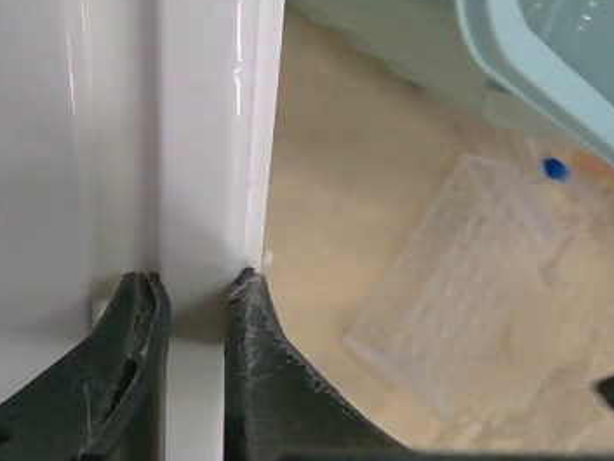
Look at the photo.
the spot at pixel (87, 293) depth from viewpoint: 14 cm.
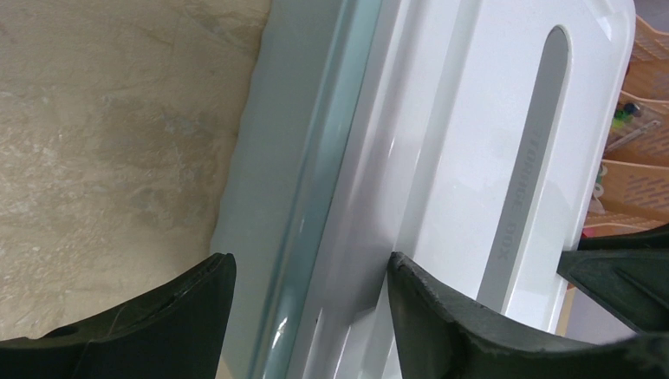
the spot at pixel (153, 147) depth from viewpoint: 23 cm.
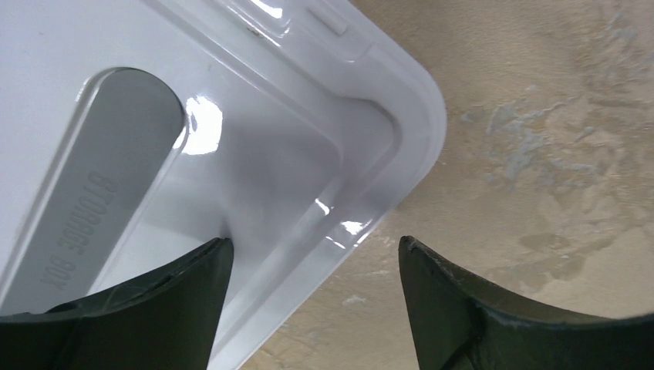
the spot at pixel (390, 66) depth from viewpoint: 12 cm.
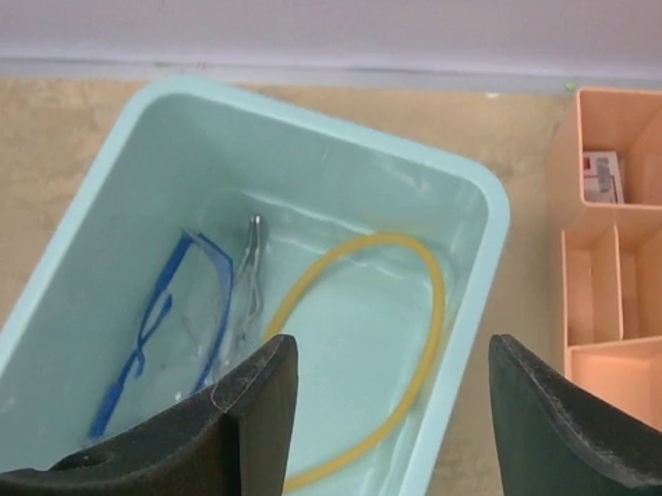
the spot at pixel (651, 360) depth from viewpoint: 37 cm.
